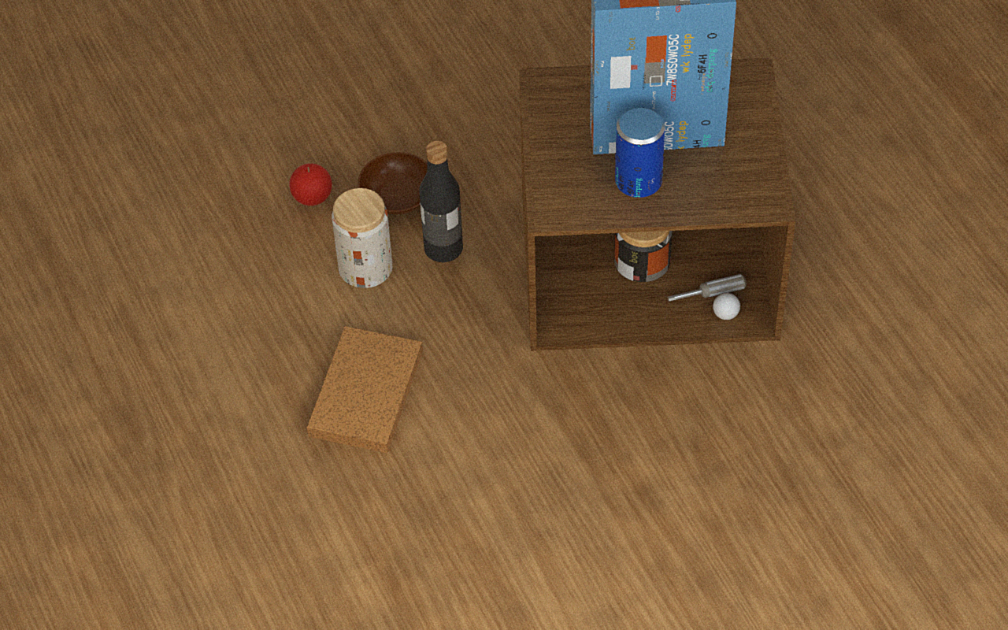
<question>What's the camera's distance to the box at (365, 389)?</question>
<answer>3.33 metres</answer>
<question>From where this photo was taken, how far away is the bowl at (395, 180)?</question>
<answer>3.59 metres</answer>
<question>How far back from the lens is the screwdriver at (715, 287)?</question>
<answer>3.42 metres</answer>
<question>Could you work out the distance between the screwdriver at (715, 287) and the box at (365, 389)?</question>
<answer>0.54 metres</answer>
<question>What distance separates pixel (100, 591) from the camera?</question>
<answer>3.18 metres</answer>
